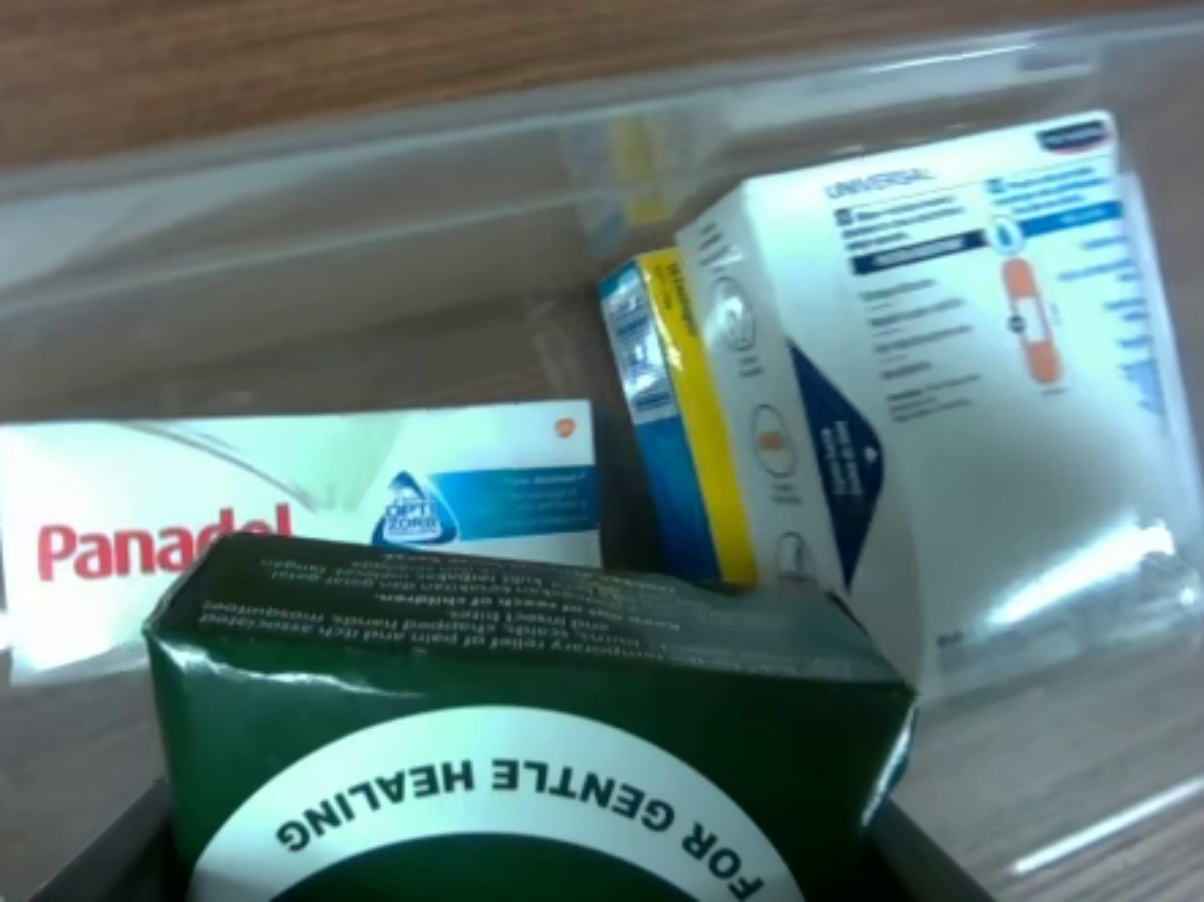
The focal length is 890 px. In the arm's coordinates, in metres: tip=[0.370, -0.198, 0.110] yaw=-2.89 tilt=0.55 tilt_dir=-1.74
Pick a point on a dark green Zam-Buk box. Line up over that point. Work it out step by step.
Dark green Zam-Buk box: pixel (534, 770)
Spot straight below the gripper: (508, 803)
Offset right in the image ≈ -0.004 m
Offset up in the image ≈ 0.011 m
Image right, in the arm's axes = (cos(yaw), sin(yaw)) = (cos(-2.89), sin(-2.89)) = (-0.969, -0.249)
Image up, in the arm's axes = (-sin(yaw), cos(yaw)) = (0.249, -0.969)
Move = offset right × image right + offset up × image up = -0.004 × (-0.969, -0.249) + 0.011 × (0.249, -0.969) = (0.007, -0.010) m
Goal = tip + move = (0.370, -0.198) + (0.007, -0.010) = (0.377, -0.208) m
Distance to move = √(0.007² + (-0.010)²) = 0.012 m
Lined up to begin with (within 0.02 m)? 0.012 < 0.02, so yes
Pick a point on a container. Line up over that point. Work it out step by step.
Container: pixel (346, 267)
Spot straight below the gripper: (508, 803)
Offset right in the image ≈ -0.012 m
Offset up in the image ≈ 0.092 m
Image right, in the arm's axes = (cos(yaw), sin(yaw)) = (cos(-2.89), sin(-2.89)) = (-0.969, -0.249)
Image up, in the arm's axes = (-sin(yaw), cos(yaw)) = (0.249, -0.969)
Move = offset right × image right + offset up × image up = -0.012 × (-0.969, -0.249) + 0.092 × (0.249, -0.969) = (0.035, -0.086) m
Goal = tip + move = (0.370, -0.198) + (0.035, -0.086) = (0.405, -0.284) m
Distance to move = √(0.035² + (-0.086)²) = 0.093 m
Lined up to begin with (within 0.02 m)? 0.093 ≥ 0.02, so no
